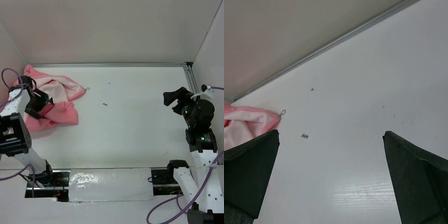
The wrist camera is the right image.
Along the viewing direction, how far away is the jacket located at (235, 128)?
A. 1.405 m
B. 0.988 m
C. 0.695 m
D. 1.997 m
C

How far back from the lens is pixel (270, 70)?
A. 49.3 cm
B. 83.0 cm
B

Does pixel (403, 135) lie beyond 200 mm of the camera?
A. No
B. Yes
B

